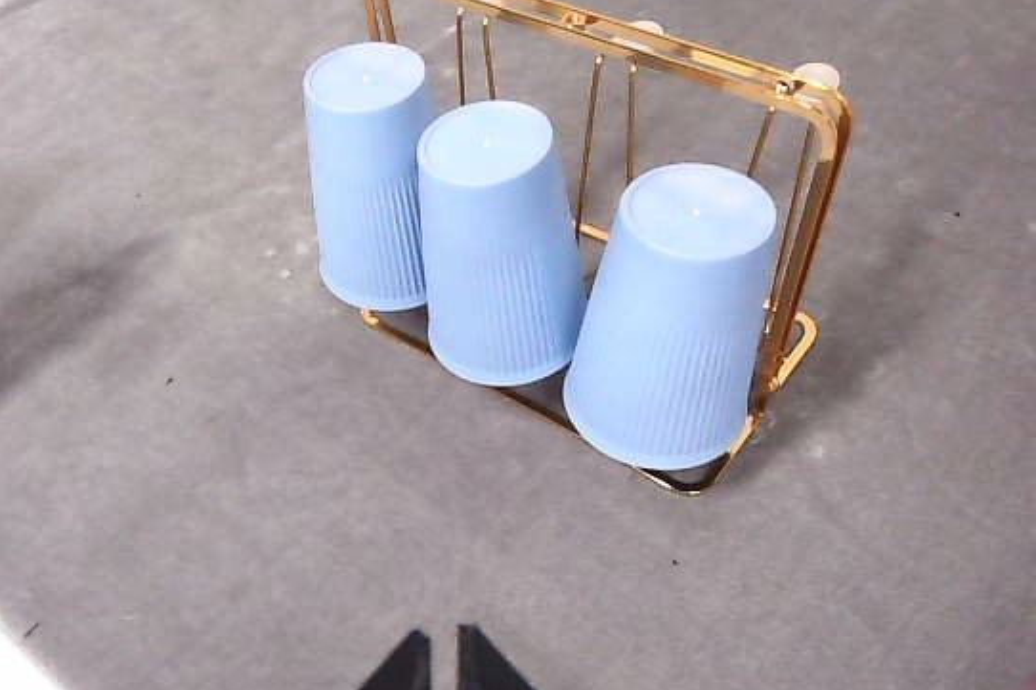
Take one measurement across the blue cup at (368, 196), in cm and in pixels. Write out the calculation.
True size ≈ 12.1 cm
Opposite edges: (368, 43), (368, 306)
Size in pixels = 306 − 43 = 263 px
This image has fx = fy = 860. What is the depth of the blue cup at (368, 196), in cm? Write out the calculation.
Distance from the camera = focal length × true size / size in pixels = 860 × 12.1 / 263 = 39.6 cm
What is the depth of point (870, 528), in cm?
39.1
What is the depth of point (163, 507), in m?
0.46
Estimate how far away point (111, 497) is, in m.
0.46
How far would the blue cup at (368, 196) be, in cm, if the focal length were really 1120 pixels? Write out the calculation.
Distance from the camera = focal length × true size / size in pixels = 1120 × 12.1 / 263 = 51.5 cm
